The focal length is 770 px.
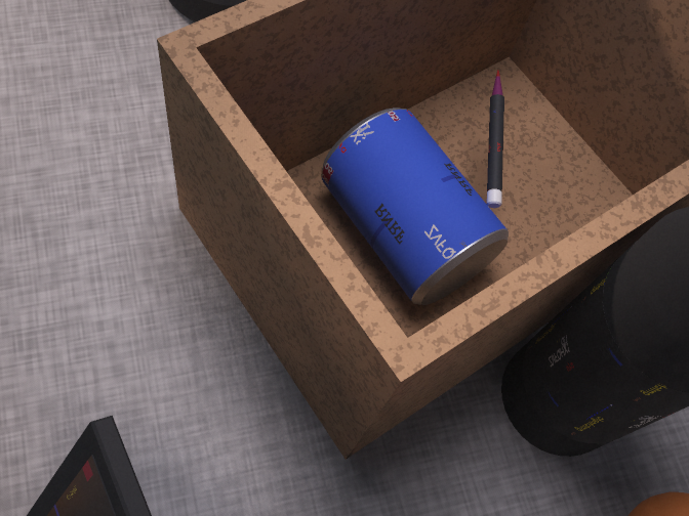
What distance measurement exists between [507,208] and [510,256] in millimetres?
38

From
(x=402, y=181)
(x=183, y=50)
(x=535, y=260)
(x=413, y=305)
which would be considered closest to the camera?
(x=535, y=260)

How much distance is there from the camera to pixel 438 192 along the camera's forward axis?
0.459m

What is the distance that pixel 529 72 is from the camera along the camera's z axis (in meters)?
0.597

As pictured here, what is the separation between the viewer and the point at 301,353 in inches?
16.74

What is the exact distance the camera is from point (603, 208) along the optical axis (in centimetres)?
55.9

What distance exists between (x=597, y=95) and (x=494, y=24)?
0.292 ft

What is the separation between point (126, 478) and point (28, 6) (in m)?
0.447

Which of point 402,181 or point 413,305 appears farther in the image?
point 413,305

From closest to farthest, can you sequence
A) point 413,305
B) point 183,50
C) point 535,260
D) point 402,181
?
point 535,260
point 183,50
point 402,181
point 413,305

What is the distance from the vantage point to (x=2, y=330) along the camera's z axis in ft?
1.533

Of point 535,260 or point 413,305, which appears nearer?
point 535,260

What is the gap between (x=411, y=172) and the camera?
1.519 ft

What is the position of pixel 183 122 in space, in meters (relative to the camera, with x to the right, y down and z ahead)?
(-0.085, -0.071, 0.400)

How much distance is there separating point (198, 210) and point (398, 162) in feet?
0.414

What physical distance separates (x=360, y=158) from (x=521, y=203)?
14.3cm

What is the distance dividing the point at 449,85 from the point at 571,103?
0.091 metres

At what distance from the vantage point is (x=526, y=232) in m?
0.542

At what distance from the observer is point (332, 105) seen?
19.64 inches

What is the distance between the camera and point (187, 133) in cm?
40.4

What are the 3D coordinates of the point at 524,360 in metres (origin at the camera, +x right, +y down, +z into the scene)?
(0.107, 0.061, 0.458)

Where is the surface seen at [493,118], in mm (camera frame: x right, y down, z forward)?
(96, -91, 499)
